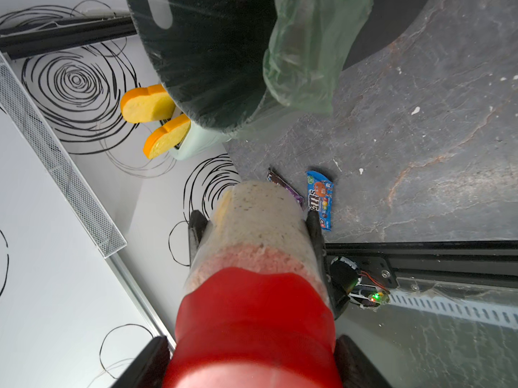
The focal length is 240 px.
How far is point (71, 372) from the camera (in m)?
0.53
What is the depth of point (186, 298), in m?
0.10
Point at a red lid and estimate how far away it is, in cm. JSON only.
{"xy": [252, 372], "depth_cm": 6.8}
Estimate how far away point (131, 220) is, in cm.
62.7
